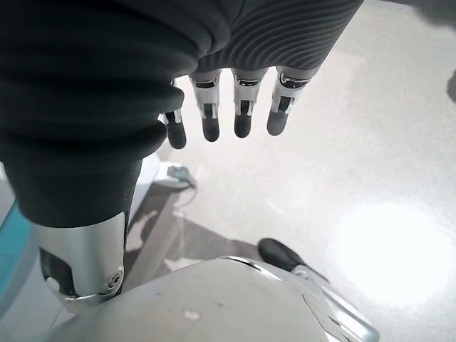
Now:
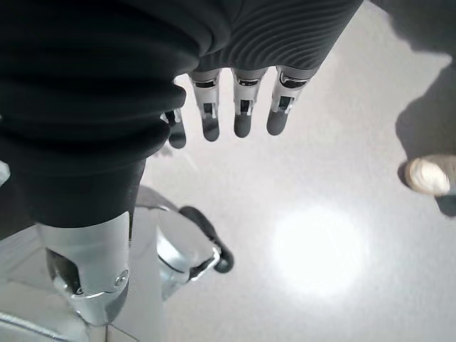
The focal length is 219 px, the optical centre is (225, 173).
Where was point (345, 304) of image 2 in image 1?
out of view
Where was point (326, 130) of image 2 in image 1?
[384, 128]
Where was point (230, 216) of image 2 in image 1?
[310, 239]
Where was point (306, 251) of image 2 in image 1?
[405, 259]
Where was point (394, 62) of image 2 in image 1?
[432, 44]
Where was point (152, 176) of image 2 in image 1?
[223, 215]
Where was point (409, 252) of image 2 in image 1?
out of view
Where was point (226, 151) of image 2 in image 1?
[287, 175]
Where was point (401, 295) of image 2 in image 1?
out of view
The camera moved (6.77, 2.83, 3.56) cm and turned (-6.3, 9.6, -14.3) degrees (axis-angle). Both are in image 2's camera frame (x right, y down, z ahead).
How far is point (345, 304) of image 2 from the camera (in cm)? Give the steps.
In image 1: out of view, so can't triangulate
Depth by eye ~ 54.0 cm
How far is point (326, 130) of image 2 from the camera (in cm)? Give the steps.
In image 1: (384, 128)
Lens distortion: small
With the camera's turn undone = (384, 128) rotated by (6.3, -9.6, 14.3) degrees = (344, 142)
Shift in x = 344 - 326 = 18 px
Pixels from centre = 344 - 225 = 119 px
Depth = (focal length * move right - pixels from centre * move ahead) / shift = (219 * 6.77 - 119 * 3.56) / 18 = (1482.63 - 423.64) / 18 = 1058.99 / 18 = 58.8 cm
